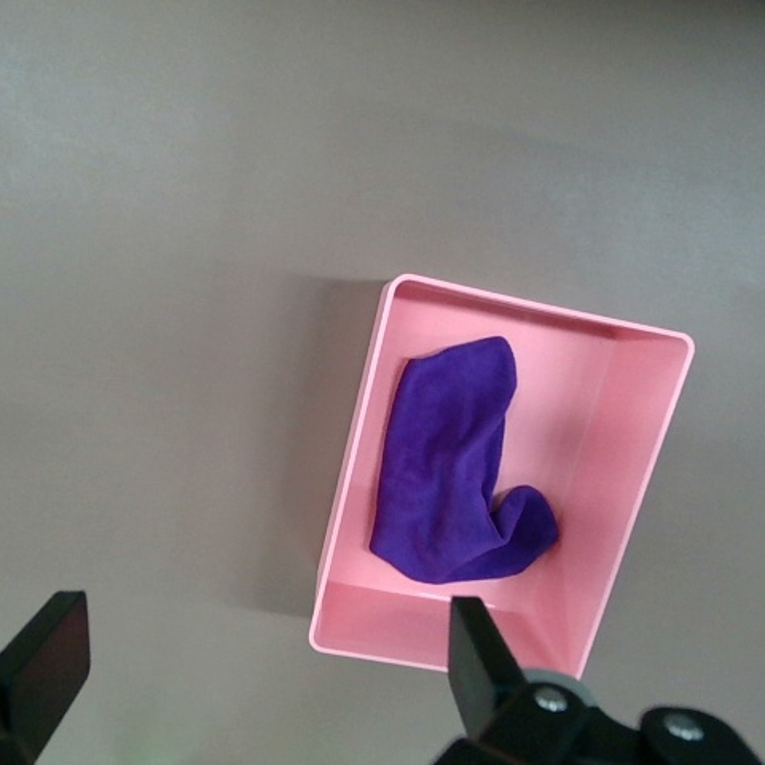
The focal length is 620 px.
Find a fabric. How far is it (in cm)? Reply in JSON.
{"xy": [442, 533], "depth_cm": 57.0}
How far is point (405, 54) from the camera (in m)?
0.51
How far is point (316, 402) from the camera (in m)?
0.57
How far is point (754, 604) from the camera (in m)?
0.63
